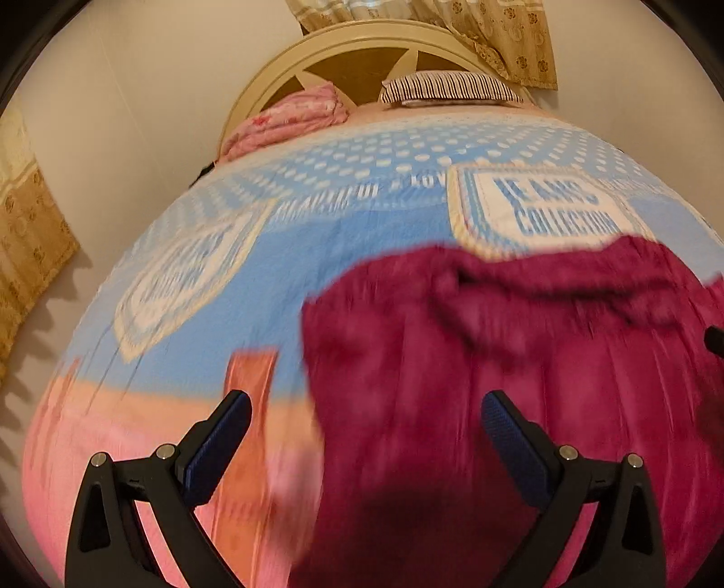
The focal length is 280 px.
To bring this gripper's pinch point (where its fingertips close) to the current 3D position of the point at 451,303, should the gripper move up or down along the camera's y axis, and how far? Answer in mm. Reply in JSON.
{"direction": "up", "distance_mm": 39}

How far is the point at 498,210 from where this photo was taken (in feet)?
0.98

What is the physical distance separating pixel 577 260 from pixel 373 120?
36.88 inches

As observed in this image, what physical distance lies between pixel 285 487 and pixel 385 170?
0.47 meters

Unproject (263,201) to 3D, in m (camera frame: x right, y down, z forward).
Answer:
(-0.189, -0.204, 0.472)

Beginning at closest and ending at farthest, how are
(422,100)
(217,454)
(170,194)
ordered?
(217,454) < (422,100) < (170,194)

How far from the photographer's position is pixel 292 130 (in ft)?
3.03

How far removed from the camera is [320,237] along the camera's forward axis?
1.066ft

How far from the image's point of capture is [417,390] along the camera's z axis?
131mm

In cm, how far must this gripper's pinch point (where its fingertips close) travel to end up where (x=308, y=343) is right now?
5.9

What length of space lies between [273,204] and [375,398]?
419 millimetres

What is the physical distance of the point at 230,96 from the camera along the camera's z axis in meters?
1.14

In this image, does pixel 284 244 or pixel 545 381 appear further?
pixel 284 244

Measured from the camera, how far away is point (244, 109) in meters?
1.20

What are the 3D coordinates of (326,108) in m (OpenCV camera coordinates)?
(-0.155, -0.837, 0.927)

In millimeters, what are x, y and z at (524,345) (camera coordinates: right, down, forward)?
(92, 20, 141)

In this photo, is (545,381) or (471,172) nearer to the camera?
(545,381)

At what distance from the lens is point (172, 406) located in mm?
206

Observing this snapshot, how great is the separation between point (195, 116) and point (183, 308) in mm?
1756

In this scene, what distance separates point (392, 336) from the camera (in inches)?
6.32

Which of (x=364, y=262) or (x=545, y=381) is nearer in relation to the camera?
(x=545, y=381)

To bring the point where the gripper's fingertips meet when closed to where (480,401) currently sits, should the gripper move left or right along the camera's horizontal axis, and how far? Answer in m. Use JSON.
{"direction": "right", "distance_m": 0.057}

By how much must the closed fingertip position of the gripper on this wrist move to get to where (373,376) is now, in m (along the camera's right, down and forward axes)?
(0.005, -0.001, 0.012)

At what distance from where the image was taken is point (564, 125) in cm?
61.9

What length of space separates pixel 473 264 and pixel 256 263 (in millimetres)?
249

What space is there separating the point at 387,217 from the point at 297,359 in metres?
0.20

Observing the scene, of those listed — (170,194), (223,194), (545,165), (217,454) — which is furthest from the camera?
(170,194)
